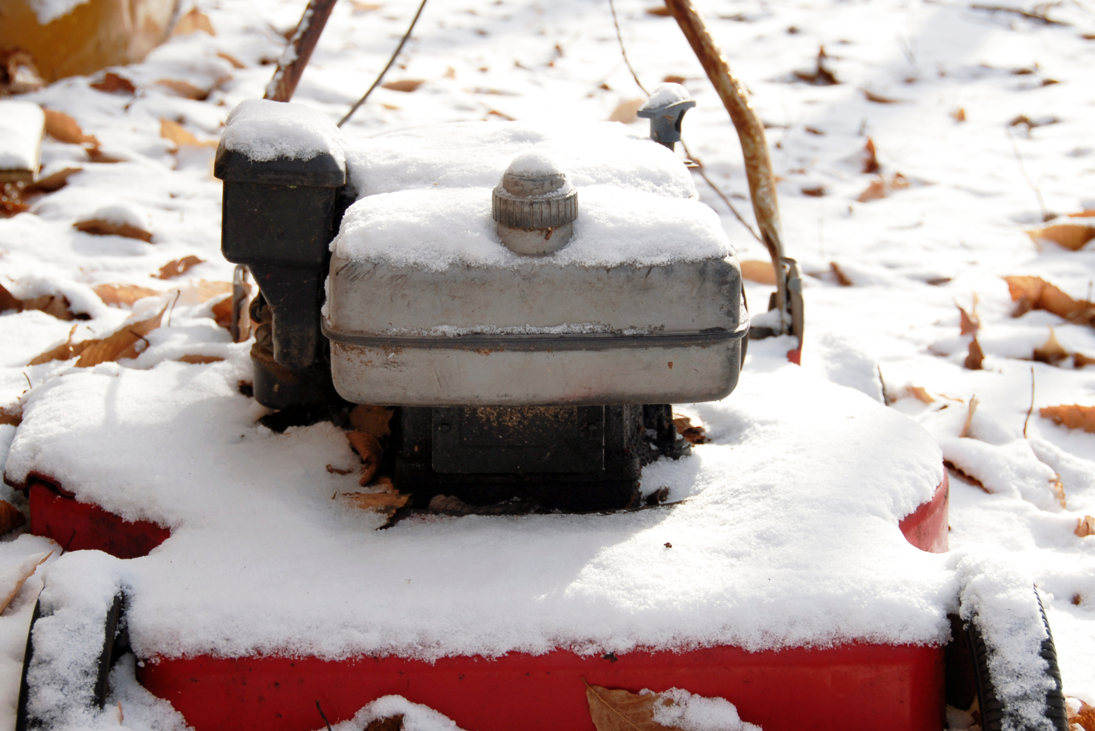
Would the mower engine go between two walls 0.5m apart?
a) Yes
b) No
a

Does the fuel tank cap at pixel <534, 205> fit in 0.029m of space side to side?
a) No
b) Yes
a

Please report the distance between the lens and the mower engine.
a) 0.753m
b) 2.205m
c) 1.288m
a

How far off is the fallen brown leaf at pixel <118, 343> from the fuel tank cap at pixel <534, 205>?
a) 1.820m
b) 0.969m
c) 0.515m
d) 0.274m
c

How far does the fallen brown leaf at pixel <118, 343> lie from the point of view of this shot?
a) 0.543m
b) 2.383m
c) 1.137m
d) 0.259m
c

